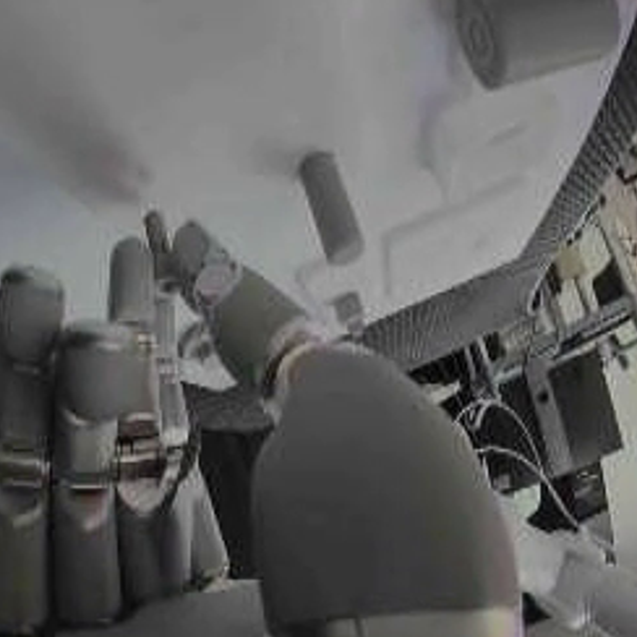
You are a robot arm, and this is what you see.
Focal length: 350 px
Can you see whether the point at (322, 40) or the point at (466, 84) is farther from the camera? the point at (466, 84)
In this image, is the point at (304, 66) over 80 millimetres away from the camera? yes
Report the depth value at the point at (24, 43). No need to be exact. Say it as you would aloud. sixty-two millimetres
